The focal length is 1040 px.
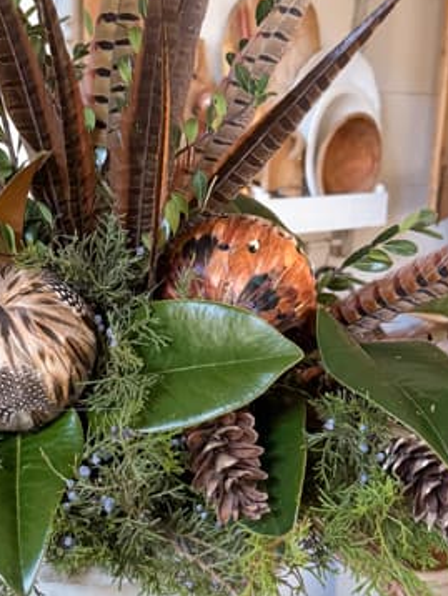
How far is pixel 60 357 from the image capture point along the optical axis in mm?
581

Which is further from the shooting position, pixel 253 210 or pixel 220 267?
pixel 253 210

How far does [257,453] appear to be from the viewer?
1.93 ft

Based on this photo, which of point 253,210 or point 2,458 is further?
point 253,210

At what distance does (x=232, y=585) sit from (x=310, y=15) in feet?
6.08

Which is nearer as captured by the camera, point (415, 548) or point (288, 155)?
point (415, 548)

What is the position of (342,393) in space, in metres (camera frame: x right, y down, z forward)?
(0.07, 0.06, 0.64)

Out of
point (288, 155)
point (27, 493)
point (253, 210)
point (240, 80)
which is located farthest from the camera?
point (288, 155)

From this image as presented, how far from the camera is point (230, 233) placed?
65 cm

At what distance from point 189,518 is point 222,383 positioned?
10cm

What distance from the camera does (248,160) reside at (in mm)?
695

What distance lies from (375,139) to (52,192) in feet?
5.84

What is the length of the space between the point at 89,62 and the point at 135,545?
1.06ft

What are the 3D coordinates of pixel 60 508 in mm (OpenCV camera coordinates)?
(-96, 124, 605)

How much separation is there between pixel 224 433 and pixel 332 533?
0.30ft

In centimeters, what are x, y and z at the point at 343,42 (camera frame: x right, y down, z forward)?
(8, -17, 70)

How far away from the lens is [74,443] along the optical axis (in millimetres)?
585

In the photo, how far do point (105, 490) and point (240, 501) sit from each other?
0.26ft

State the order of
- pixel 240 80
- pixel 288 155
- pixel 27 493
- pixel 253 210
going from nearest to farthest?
pixel 27 493 < pixel 240 80 < pixel 253 210 < pixel 288 155

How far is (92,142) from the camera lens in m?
0.69

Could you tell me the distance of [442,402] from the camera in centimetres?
55

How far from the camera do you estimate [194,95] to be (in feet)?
6.21

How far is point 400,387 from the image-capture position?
1.86ft
